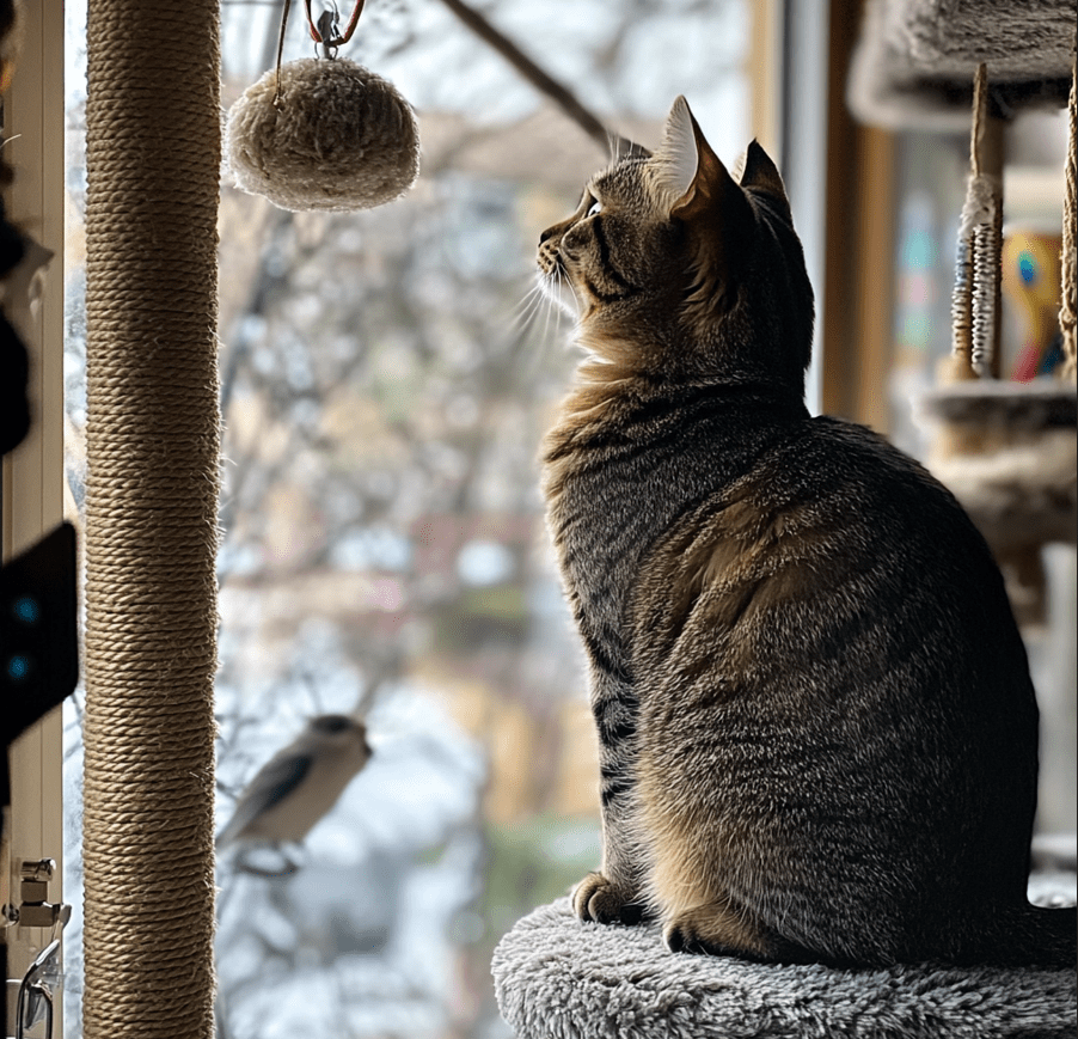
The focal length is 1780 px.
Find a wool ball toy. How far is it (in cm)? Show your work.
Location: (323, 136)
Endpoints: (225, 129), (418, 146)
Span in pixels = sqrt((418 - 225)^2 + (146 - 129)^2) = 194 px
Physical span: about 9.3 cm
Depth = focal length * physical span / span in pixels = 1780 * 9.3 / 194 = 85.3 cm
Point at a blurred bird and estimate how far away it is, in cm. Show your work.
Location: (299, 782)
Endpoints: (219, 848), (362, 722)
Span in pixels = sqrt((362 - 219)^2 + (848 - 722)^2) = 191 px
Physical span: about 11.6 cm
Depth = focal length * physical span / span in pixels = 1780 * 11.6 / 191 = 108.1 cm
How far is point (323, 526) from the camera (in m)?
1.159
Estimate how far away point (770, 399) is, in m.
0.875
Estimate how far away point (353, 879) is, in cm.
117.6
